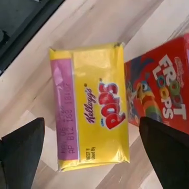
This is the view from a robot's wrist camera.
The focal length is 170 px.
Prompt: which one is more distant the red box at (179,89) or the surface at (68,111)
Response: The red box at (179,89).

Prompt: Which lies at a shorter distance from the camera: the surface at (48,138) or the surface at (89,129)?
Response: The surface at (89,129).

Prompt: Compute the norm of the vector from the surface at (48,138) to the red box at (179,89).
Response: 156 mm.

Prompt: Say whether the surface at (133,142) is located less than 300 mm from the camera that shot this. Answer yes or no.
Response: Yes.

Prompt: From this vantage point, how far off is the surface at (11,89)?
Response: 200 mm.

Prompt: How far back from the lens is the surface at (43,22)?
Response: 205 mm.

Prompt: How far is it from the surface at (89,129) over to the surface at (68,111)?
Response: 15 mm.

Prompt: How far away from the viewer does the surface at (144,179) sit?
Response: 226 mm.

